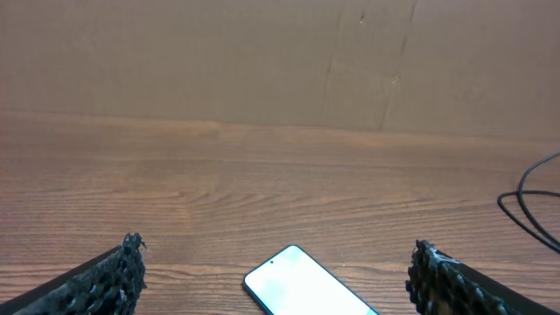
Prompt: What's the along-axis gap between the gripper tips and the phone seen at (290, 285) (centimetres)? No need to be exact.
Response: 12

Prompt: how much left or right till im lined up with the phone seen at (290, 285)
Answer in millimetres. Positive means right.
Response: 10

